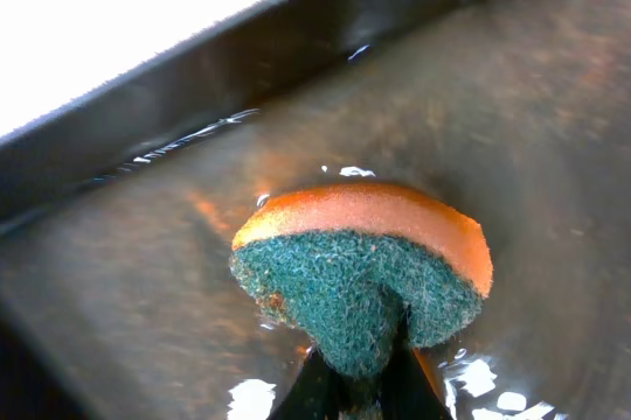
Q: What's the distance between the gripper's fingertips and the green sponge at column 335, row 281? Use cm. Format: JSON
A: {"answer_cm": 2.5}
